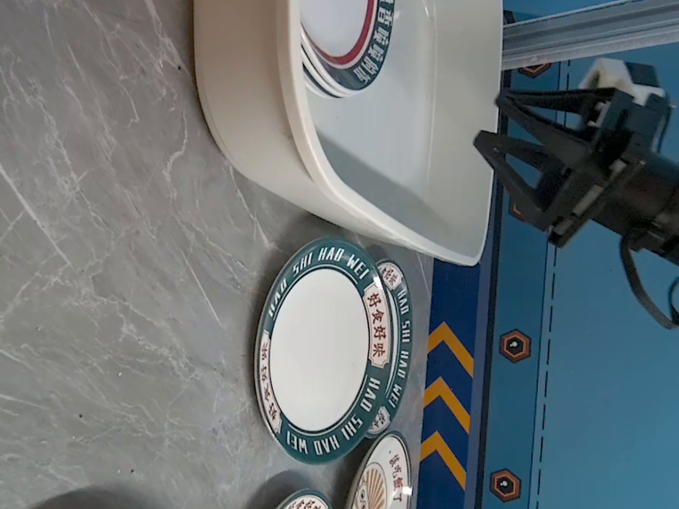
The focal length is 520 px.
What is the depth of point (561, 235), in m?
0.41
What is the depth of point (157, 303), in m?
0.31
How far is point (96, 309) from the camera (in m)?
0.27
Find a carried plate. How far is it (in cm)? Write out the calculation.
Location: (326, 316)
Endpoints: (324, 238), (324, 462)
Apparent span = 462 - 238 = 224 px
Real span ≈ 18.0 cm
Depth = focal length * real span / apparent span = 520 * 18.0 / 224 = 41.8 cm
